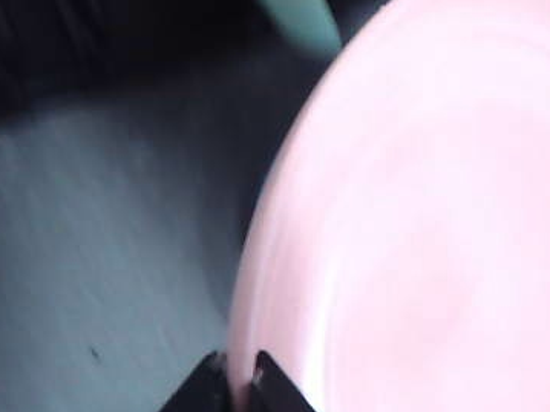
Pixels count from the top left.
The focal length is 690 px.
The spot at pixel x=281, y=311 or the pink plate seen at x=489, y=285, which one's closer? The spot at pixel x=281, y=311
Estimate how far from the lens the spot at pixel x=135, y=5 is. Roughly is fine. About 0.44 m
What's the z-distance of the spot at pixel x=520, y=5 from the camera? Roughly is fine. About 0.19 m
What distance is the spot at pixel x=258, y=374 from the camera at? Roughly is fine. About 0.11 m
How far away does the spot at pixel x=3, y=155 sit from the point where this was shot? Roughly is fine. About 0.40 m
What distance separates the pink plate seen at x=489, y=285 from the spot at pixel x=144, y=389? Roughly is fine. About 0.27 m
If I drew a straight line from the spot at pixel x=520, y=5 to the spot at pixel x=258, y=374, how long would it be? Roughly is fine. About 0.13 m
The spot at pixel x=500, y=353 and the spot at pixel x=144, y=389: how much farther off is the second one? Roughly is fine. About 0.21 m
